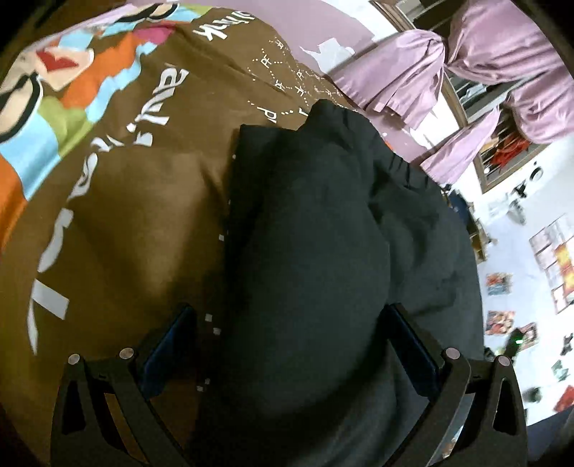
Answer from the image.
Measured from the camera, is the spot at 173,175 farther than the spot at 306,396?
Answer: Yes
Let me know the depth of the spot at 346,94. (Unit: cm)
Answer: Approx. 72.8 centimeters
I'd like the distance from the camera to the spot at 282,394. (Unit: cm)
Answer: Approx. 6.9 centimeters
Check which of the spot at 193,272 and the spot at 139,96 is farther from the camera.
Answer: The spot at 139,96
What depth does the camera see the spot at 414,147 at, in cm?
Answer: Approx. 101.7 centimeters
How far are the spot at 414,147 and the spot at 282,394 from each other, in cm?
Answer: Approx. 132.9 centimeters
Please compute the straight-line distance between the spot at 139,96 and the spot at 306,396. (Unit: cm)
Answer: Approx. 31.8 centimeters
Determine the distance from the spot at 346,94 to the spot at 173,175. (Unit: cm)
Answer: Approx. 87.6 centimeters
